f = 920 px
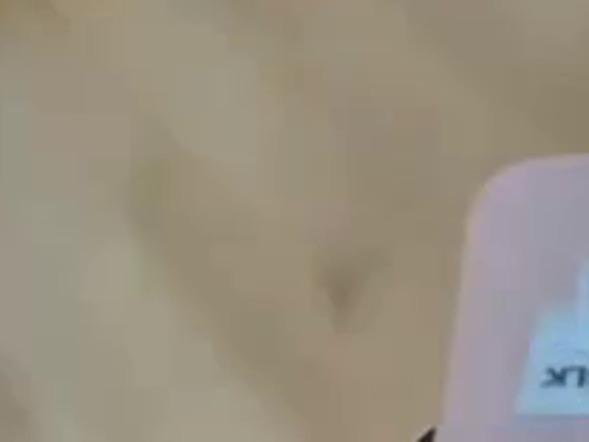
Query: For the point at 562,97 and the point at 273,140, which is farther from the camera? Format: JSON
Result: {"value": "point at 273,140"}
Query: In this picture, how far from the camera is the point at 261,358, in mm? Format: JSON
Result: {"value_mm": 358}
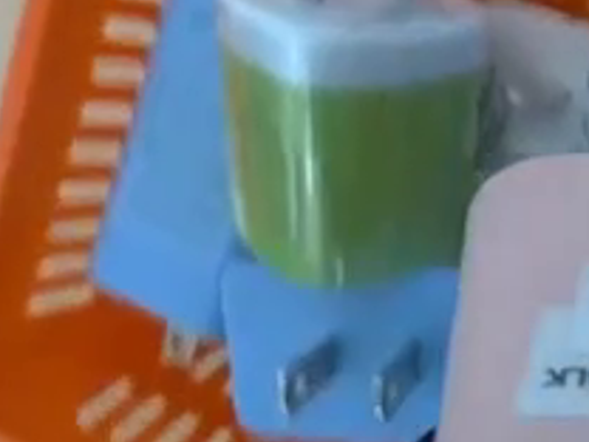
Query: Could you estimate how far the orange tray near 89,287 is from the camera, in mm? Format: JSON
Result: {"value_mm": 167}
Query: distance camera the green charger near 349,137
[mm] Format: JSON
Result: {"value_mm": 116}
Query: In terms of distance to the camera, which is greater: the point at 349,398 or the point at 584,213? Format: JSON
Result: {"value": "point at 349,398"}
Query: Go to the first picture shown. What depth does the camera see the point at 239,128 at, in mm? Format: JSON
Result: {"value_mm": 392}
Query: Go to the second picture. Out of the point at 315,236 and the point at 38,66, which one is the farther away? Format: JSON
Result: {"value": "point at 38,66"}
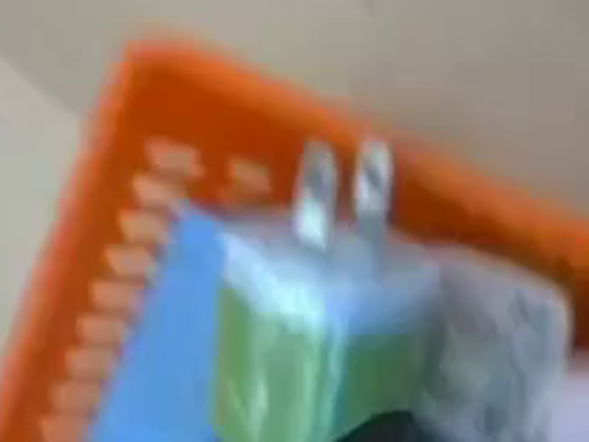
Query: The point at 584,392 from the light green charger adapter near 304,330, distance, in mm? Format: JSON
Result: {"value_mm": 43}
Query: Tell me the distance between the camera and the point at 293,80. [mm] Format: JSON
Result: {"value_mm": 216}
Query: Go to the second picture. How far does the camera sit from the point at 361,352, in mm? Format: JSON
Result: {"value_mm": 135}
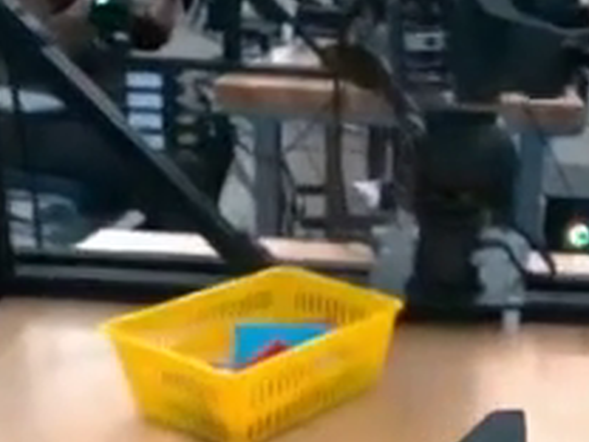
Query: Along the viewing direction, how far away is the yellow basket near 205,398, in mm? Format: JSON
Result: {"value_mm": 527}
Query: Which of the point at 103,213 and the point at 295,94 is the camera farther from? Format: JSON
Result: {"value": "point at 103,213"}
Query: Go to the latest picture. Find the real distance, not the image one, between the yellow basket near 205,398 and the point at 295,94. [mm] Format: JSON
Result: {"value_mm": 1493}
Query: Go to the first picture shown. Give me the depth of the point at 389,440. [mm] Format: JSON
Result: {"value_mm": 313}
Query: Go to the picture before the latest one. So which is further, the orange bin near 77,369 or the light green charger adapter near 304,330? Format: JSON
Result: {"value": "orange bin"}
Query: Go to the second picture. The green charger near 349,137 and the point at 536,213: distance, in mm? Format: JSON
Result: {"value_mm": 34}
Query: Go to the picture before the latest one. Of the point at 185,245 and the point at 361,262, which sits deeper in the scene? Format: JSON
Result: {"value": "point at 185,245"}
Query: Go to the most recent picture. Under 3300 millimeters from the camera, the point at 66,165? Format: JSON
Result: {"value": true}
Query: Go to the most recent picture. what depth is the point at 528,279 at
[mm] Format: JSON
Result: {"value_mm": 751}
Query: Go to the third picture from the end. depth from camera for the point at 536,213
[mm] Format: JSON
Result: {"value_mm": 88}
